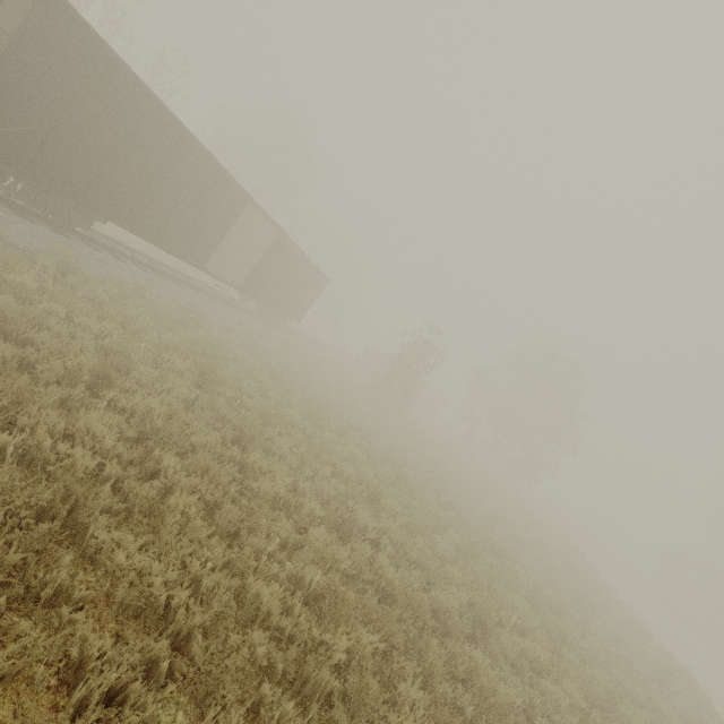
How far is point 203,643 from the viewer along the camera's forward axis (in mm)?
3768

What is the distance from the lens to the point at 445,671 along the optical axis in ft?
16.8

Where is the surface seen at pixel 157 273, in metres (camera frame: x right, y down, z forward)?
(-8.23, -3.58, 14.59)

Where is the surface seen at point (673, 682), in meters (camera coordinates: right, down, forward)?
(10.84, 11.15, 12.59)

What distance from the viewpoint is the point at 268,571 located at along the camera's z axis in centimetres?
516

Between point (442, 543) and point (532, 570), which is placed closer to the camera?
point (442, 543)

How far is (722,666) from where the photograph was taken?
27859mm

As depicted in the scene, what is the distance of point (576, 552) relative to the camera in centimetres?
2445

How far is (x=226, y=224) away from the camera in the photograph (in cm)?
1466

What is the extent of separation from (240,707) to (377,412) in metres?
18.2

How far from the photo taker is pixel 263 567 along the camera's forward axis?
497 centimetres

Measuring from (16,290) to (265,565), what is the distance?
6.68m

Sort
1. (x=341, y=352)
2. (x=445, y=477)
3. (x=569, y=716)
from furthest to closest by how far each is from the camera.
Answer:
(x=341, y=352)
(x=445, y=477)
(x=569, y=716)

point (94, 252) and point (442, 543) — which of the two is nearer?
point (442, 543)

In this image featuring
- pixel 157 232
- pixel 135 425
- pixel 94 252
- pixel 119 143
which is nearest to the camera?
pixel 135 425

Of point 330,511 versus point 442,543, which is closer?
point 330,511

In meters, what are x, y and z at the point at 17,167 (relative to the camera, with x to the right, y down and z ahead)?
(-8.13, -4.58, 8.54)

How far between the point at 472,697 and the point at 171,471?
5.48 m

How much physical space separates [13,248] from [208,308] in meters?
8.32

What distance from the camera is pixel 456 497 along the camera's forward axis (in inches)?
648
